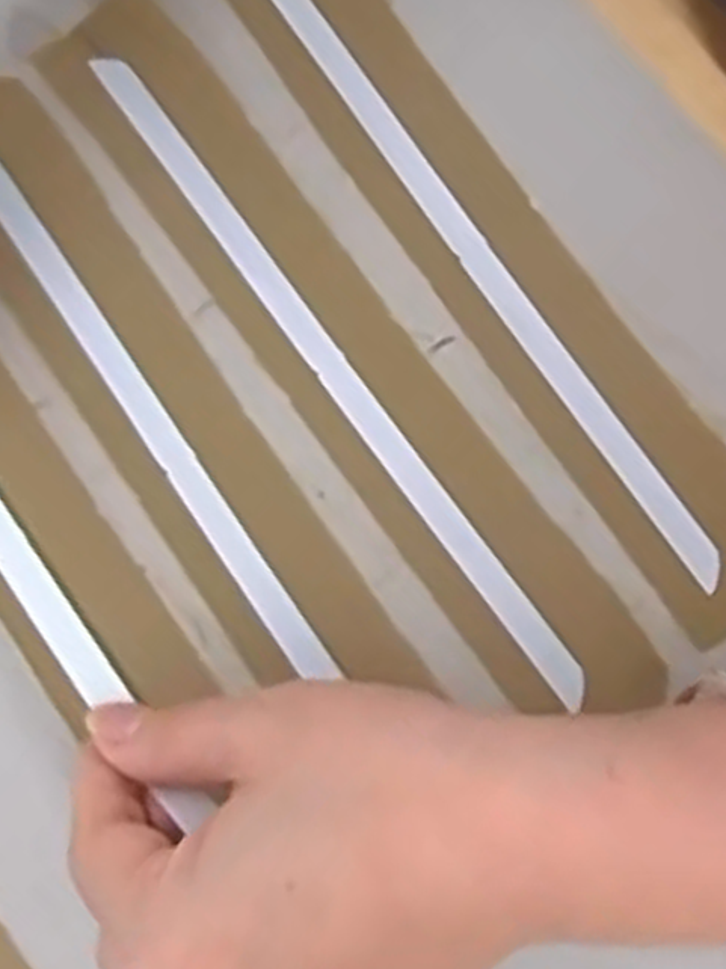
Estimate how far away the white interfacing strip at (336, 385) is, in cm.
33.6
